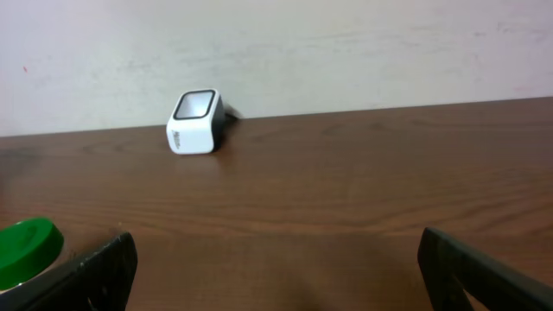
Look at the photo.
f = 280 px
I need to know if pixel 234,104 is closer than 36 centimeters to the camera. Write 1 for yes and 0 for no.
Answer:
0
Pixel 253,67 is how far from the camera? Round it.
Answer:
I'd estimate 58 centimeters.
Range to pixel 159,161? Round it.
Answer:
Its depth is about 52 centimeters.
